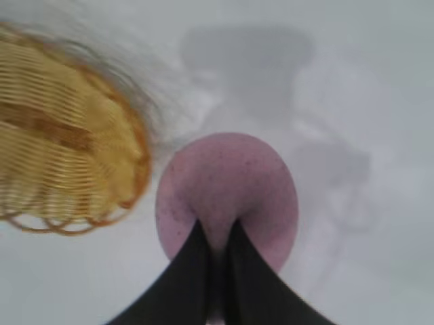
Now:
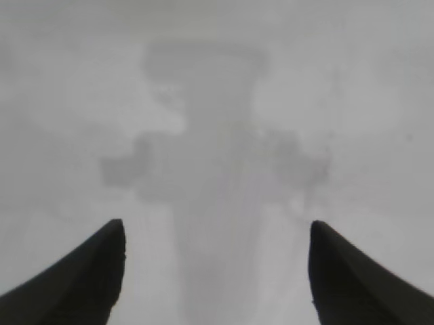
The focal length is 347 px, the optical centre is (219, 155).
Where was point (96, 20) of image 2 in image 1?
[351, 105]
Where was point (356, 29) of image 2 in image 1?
out of view
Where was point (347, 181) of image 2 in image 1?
out of view
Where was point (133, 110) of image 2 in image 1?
[339, 192]
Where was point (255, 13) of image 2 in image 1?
out of view
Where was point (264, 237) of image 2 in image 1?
out of view
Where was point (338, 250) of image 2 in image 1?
on the gripper
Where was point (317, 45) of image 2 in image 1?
out of view
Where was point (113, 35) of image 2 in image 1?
[358, 123]
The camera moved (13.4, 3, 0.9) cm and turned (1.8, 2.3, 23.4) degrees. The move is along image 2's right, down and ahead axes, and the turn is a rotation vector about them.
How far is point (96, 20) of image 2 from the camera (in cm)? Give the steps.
Match in image 1: (351, 105)
Lens distortion: small
Without the rotation = (351, 105) rotated by (-1.8, -2.3, -23.4) degrees = (307, 72)
Disparity in x = 307 − 96 = 211 px
Pixels from centre = 307 − 219 = 88 px
Depth = (focal length × move right − pixels from centre × move ahead) / disparity = (347 × 13.4 − 88 × 0.9) / 211 = (4649.8 − 79.2) / 211 = 4570.6 / 211 = 21.7 cm
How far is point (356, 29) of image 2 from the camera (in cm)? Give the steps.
Match in image 1: out of view, so can't triangulate
Estimated depth ≈ 23.1 cm
